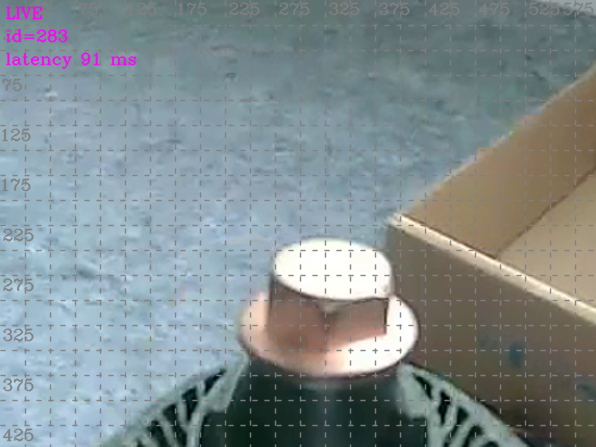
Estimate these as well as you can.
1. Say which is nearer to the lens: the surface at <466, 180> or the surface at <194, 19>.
surface at <466, 180>
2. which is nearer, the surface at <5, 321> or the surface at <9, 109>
surface at <5, 321>
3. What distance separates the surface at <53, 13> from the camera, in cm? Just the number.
51.5
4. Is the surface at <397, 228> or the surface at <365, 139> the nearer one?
surface at <397, 228>
